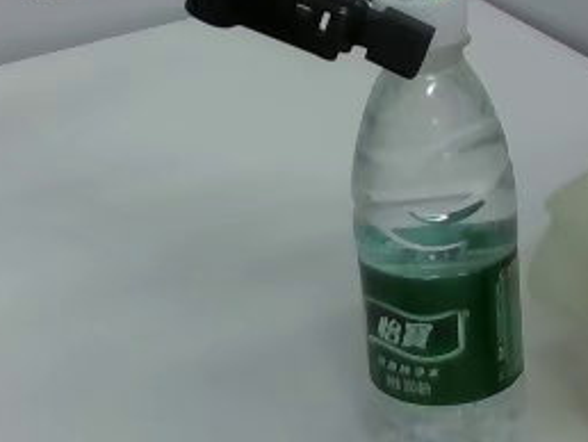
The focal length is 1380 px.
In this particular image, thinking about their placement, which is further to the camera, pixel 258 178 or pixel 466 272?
pixel 258 178

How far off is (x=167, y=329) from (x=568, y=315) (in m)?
0.19

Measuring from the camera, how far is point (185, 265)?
0.70 metres

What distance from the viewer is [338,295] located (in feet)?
2.17

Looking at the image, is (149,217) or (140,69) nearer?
(149,217)

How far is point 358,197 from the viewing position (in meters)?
0.50

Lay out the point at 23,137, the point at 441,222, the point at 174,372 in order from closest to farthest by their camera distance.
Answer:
the point at 441,222 → the point at 174,372 → the point at 23,137

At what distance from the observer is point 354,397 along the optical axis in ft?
1.94

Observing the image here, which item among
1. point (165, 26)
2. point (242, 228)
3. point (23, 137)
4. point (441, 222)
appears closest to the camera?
point (441, 222)

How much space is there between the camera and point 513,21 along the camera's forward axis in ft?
3.05

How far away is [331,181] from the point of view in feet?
2.50

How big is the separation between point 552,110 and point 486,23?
0.456 ft

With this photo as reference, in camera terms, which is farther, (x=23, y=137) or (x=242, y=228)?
(x=23, y=137)

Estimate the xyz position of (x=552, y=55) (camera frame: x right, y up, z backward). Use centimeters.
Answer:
(16.4, 10.4, -87.8)

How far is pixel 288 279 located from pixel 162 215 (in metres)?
0.10

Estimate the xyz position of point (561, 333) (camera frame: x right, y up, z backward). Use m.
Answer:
(0.120, -0.051, -0.619)

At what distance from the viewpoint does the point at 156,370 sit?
0.62 meters

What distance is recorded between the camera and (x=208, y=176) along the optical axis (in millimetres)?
778

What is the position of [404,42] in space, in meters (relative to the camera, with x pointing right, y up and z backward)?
(0.037, 0.059, -0.460)

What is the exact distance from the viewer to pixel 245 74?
89.6 cm

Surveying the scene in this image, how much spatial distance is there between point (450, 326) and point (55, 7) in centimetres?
54.0

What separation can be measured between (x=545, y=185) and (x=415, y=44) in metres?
0.29

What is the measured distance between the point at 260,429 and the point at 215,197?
0.679ft
